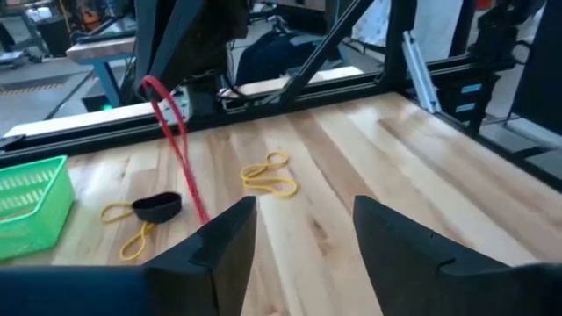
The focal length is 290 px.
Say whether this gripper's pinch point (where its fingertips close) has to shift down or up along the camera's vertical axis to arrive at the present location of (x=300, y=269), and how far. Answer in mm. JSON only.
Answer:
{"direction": "down", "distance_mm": 81}

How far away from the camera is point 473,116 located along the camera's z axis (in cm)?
61.9

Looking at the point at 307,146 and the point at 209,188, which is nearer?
the point at 209,188

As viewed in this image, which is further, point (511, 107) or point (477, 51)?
point (511, 107)

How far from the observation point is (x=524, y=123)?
1.887m

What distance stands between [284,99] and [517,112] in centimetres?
214.9

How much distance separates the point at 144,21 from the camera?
0.157 metres

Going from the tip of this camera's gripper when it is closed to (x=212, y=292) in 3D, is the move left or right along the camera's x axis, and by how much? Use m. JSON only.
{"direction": "left", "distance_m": 0.025}

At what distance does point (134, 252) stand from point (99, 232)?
0.208 feet

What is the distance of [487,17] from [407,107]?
0.918 ft

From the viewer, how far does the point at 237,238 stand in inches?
2.96

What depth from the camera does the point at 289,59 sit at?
4.455 ft

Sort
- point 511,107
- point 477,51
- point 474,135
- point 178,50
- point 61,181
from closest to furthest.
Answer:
point 178,50 → point 61,181 → point 474,135 → point 477,51 → point 511,107

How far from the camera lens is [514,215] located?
0.287 m

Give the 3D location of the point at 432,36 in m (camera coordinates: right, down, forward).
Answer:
(1.308, -1.084, 2.464)

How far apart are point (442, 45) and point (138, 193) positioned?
9.100ft

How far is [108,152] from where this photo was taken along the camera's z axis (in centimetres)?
46.7

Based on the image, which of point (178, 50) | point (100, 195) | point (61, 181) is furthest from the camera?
point (100, 195)

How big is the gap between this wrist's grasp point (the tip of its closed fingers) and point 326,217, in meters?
0.207

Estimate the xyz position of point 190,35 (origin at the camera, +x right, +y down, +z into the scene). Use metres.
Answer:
(-0.052, -0.070, 0.158)

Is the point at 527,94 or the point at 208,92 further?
the point at 527,94

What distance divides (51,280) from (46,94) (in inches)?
167.90

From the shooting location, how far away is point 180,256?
61mm

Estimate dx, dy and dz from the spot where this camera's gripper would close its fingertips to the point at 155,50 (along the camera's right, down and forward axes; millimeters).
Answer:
(-81, -80, 48)

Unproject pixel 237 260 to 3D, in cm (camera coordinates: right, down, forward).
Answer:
(-1.2, 2.7, 7.6)

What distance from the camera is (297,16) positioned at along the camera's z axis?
0.619 feet

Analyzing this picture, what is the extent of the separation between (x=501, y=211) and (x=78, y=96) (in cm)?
392.6
